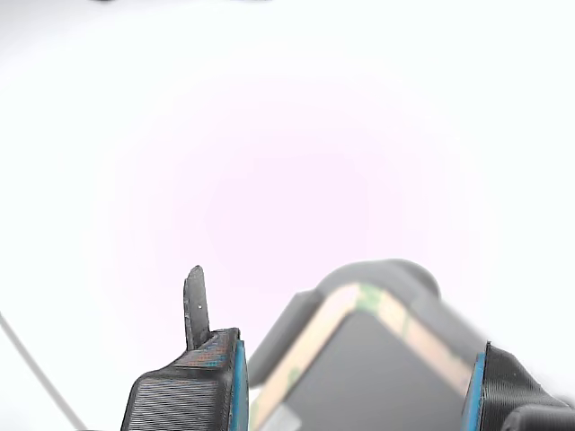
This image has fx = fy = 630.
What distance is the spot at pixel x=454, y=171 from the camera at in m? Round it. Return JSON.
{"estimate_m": 0.32}
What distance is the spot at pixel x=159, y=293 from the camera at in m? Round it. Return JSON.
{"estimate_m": 0.39}
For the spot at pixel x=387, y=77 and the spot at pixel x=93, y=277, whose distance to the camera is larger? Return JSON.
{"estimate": "spot at pixel x=93, y=277"}
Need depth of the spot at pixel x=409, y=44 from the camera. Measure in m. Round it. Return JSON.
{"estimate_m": 0.32}
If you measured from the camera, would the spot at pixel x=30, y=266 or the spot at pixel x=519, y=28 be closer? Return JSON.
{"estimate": "spot at pixel x=519, y=28"}
